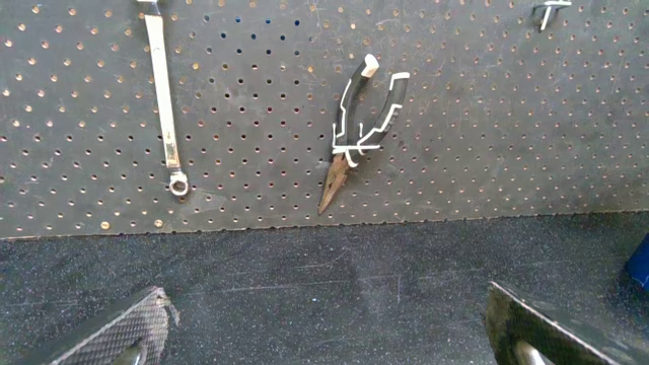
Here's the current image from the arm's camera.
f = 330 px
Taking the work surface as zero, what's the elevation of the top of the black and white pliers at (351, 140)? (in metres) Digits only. 0.171
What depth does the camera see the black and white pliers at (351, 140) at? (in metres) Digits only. 0.333
